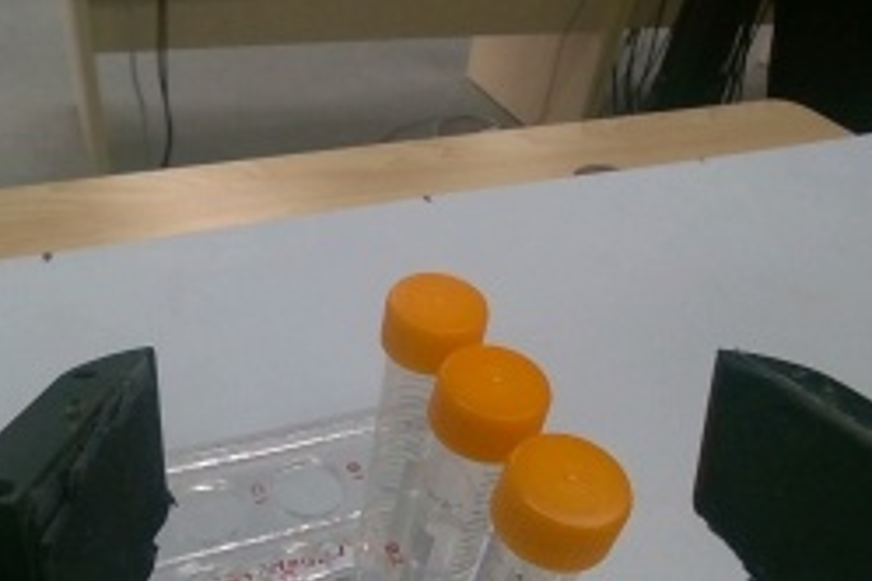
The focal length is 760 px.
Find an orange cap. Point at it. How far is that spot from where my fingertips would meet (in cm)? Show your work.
Where the fingertips would meet: at (421, 399), depth ≈ 11.2 cm
Orange cap: at (562, 495), depth ≈ 11.8 cm
Ahead = object depth − fingertip depth = 11.8 − 11.2 = 0.6 cm
Right of the fingertips ≈ 2.2 cm
Down from the fingertips ≈ 1.5 cm
Straight-line distance = √(ahead² + right² + down²) = √(0.6² + 2.2² + 1.5²) = 2.7 cm
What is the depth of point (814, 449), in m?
0.082
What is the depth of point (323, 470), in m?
0.274
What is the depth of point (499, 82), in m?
2.203
